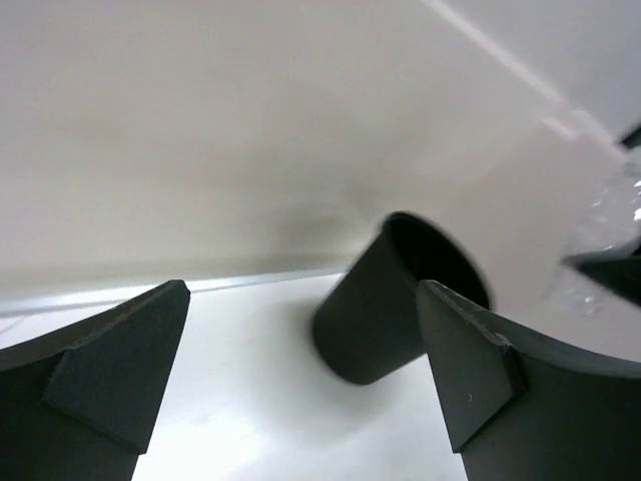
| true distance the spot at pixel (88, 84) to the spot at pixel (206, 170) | 178 mm |
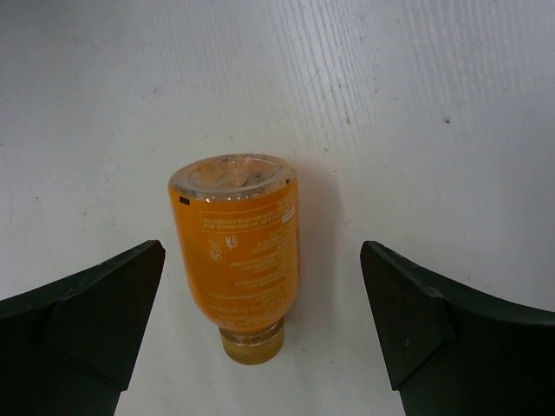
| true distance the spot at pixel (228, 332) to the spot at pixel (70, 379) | 121 mm |
